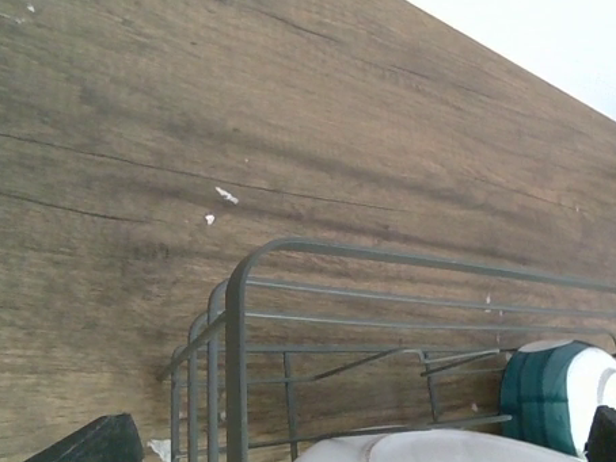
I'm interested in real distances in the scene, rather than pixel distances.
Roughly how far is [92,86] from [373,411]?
0.243 m

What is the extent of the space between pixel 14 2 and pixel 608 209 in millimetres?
614

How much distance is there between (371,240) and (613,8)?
0.381m

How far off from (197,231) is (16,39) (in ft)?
0.412

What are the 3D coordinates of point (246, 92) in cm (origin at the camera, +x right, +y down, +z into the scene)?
(-3.8, -8.8, 34.8)

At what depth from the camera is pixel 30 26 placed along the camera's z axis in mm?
282

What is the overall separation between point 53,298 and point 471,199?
334 mm

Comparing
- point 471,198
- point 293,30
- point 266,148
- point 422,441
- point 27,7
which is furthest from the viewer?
point 471,198

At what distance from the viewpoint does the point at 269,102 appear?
1.171ft

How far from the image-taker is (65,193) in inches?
10.40

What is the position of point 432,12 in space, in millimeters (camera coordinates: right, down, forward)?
(121, -212, 512)

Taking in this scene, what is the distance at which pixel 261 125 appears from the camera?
347mm

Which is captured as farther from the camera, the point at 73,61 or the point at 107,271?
the point at 73,61

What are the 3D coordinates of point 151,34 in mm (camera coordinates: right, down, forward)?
(-90, -114, 321)

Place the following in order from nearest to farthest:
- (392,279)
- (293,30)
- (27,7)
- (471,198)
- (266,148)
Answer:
(27,7) → (266,148) → (392,279) → (293,30) → (471,198)

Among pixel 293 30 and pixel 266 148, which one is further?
pixel 293 30

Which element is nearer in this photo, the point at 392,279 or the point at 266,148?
the point at 266,148

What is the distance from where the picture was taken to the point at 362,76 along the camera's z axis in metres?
0.422

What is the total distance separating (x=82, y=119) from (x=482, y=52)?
42.2 centimetres

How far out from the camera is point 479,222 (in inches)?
17.67

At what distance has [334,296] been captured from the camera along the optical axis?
335 mm

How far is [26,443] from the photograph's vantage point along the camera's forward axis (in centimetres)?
22.1

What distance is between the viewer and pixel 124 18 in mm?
315
